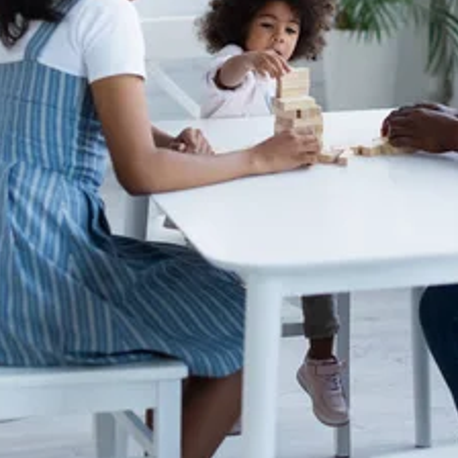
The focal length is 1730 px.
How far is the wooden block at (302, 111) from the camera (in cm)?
258.8
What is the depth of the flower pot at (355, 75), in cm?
563.3
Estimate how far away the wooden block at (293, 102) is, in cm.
257.6
